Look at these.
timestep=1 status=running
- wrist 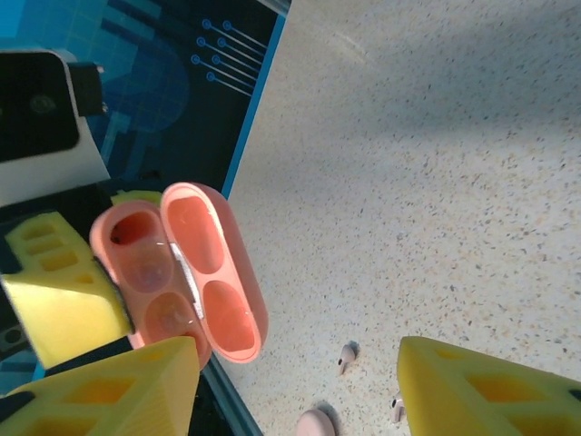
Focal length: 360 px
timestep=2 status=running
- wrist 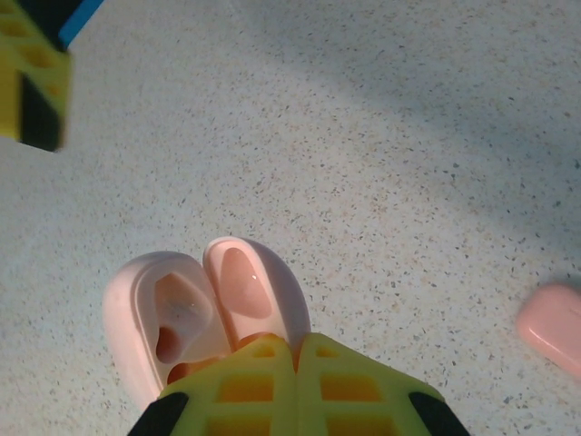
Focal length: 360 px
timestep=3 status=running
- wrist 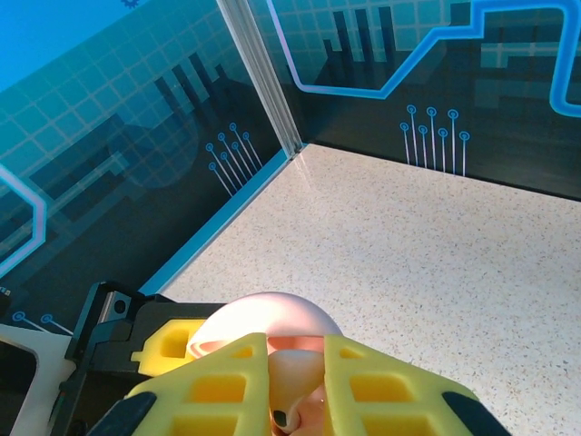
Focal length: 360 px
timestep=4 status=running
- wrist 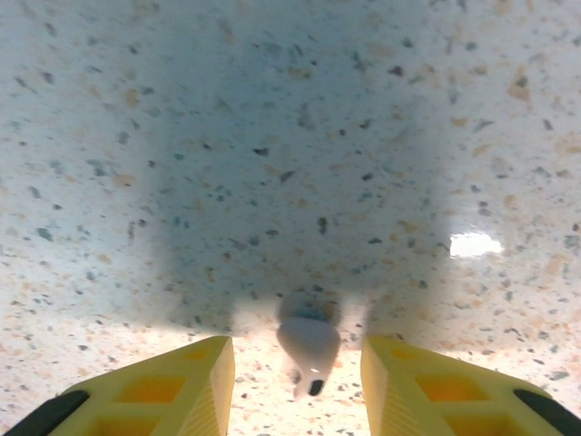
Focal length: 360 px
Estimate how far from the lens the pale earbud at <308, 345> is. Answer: 87 millimeters
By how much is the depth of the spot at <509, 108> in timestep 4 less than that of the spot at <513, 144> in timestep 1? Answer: 201 millimeters
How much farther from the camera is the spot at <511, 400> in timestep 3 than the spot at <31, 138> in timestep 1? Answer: 253 millimeters
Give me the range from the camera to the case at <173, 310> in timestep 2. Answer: 87 millimeters
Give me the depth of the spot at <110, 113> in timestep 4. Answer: 77 millimeters
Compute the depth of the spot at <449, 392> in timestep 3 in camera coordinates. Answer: 62 millimeters
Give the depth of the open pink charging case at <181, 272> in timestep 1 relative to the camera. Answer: 121 millimeters
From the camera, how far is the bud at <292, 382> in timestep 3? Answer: 85 millimeters
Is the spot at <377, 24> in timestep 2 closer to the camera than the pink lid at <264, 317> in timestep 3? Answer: no
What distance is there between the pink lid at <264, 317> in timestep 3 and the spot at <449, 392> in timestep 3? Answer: 51 millimeters
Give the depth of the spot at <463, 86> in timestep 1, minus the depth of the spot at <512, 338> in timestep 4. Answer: 228 millimeters
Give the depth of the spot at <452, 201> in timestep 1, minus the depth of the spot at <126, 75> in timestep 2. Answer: -174 millimeters
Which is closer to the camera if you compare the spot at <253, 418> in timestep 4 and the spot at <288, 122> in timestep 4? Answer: the spot at <288, 122> in timestep 4
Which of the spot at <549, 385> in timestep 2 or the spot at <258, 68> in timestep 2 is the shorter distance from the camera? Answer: the spot at <549, 385> in timestep 2
